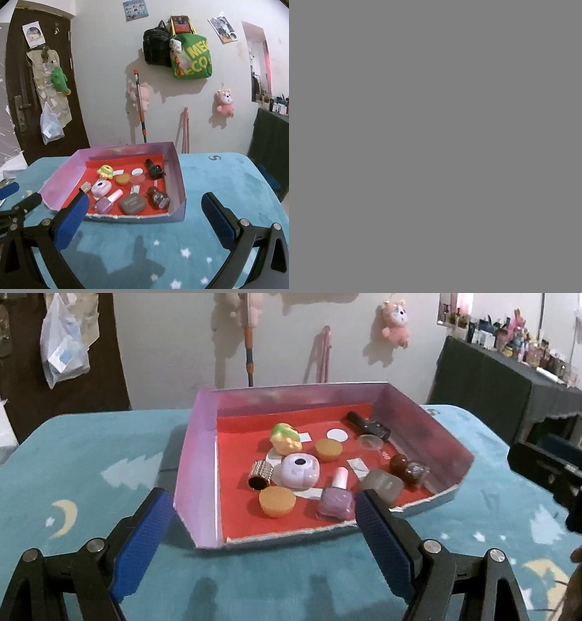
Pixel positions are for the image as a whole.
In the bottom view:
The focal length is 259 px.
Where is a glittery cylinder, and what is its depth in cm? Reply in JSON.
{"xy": [259, 474], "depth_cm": 27.7}
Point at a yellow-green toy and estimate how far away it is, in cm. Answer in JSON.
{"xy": [285, 438], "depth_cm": 32.8}
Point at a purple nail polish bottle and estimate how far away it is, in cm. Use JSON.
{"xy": [333, 501], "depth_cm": 24.5}
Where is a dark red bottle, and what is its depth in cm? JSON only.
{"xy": [400, 467], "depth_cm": 28.6}
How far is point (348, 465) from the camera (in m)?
0.32
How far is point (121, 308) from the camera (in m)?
1.08
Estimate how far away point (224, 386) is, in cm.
132.1
